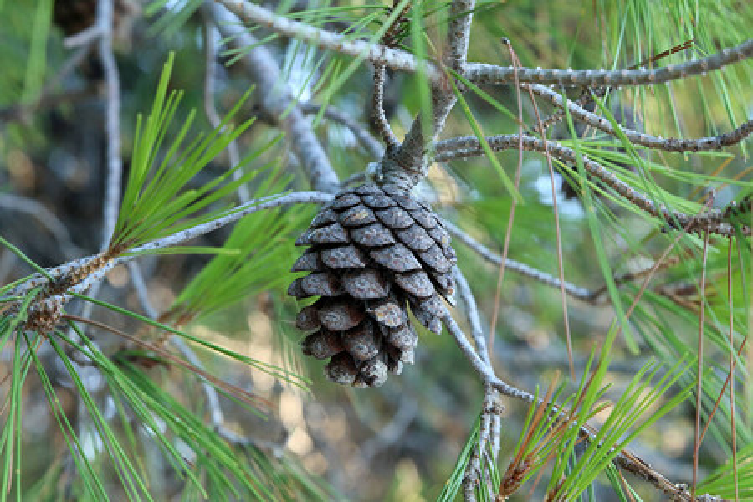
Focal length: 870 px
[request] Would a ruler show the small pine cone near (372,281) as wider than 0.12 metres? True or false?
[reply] false
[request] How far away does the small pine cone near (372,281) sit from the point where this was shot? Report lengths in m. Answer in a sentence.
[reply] It's 0.314 metres away.
